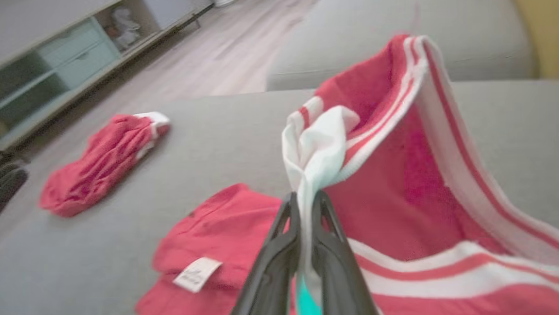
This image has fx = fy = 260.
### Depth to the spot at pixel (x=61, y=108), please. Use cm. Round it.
186 centimetres.

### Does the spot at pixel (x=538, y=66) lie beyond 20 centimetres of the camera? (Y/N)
Y.

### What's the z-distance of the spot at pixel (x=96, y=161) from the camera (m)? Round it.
0.40 metres.

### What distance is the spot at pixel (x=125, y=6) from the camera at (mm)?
2418 millimetres.

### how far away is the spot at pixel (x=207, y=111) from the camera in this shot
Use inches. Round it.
20 inches.

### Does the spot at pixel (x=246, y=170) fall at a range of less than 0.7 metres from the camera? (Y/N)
Y.

